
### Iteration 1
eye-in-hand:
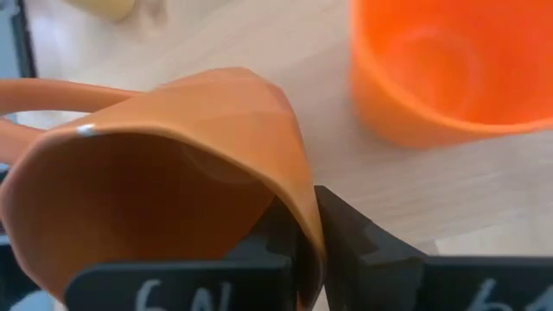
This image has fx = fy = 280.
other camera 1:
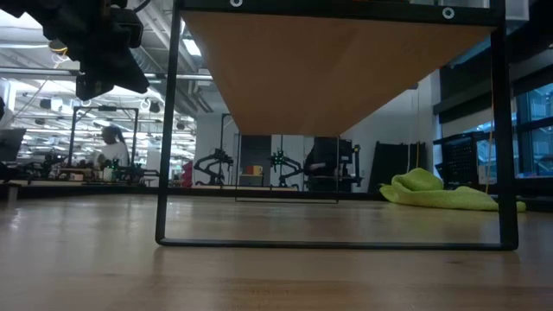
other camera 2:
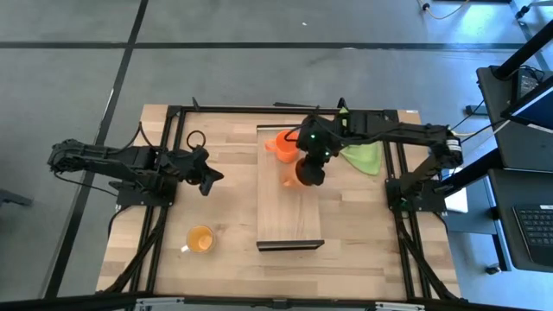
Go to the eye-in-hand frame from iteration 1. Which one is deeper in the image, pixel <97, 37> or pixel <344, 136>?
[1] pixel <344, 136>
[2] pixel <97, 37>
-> 2

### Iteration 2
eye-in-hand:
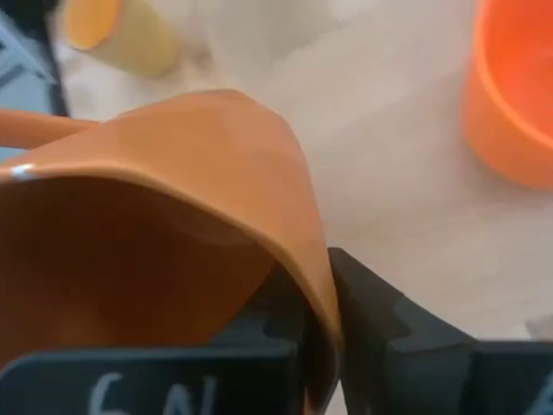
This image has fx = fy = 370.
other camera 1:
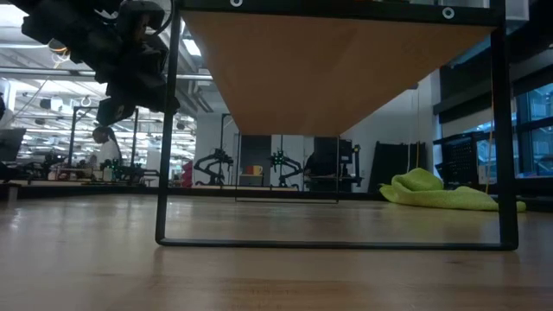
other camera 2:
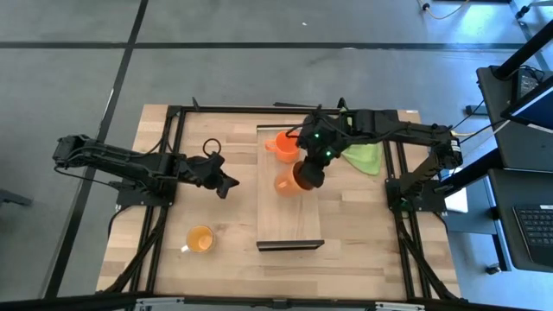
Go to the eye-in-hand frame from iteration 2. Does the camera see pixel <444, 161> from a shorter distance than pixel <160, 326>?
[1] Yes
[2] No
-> 2
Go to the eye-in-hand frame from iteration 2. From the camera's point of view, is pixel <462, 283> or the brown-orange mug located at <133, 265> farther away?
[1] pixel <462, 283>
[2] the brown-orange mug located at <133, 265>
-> 1
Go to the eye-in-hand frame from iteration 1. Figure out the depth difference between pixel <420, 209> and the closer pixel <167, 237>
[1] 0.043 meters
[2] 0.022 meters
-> 1
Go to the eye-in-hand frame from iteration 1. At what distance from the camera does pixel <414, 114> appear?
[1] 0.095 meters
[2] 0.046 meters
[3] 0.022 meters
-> 1
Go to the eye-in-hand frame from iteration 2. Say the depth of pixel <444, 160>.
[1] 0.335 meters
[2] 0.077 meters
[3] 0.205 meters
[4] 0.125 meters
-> 3
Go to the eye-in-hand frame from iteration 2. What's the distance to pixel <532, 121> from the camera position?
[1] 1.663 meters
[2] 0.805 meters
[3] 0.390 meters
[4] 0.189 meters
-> 4
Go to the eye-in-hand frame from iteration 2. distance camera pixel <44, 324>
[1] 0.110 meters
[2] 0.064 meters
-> 1
